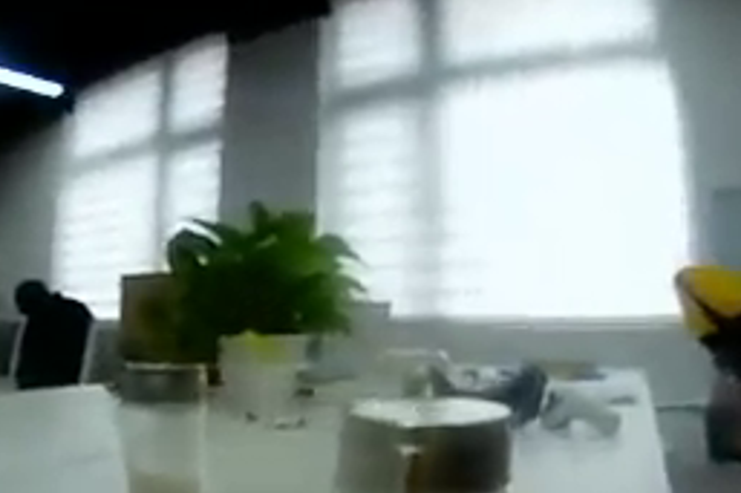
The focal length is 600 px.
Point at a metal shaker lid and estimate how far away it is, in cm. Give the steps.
Location: (425, 451)
Endpoints: (341, 452), (508, 452)
Apparent span = 508 - 341 = 167 px
Actual span ~ 4.9 cm
Depth = focal length * actual span / apparent span = 600 * 4.9 / 167 = 17.6 cm
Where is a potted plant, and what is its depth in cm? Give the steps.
Location: (266, 283)
Endpoints: (179, 230), (310, 338)
Apparent span = sqrt((310 - 179)**2 + (338 - 230)**2) = 170 px
Actual span ~ 32.2 cm
Depth = focal length * actual span / apparent span = 600 * 32.2 / 170 = 113.6 cm
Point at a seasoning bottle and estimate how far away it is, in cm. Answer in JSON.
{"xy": [162, 393], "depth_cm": 36.2}
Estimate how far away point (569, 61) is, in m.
2.305
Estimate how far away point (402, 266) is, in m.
2.716
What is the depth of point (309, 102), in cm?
299.8
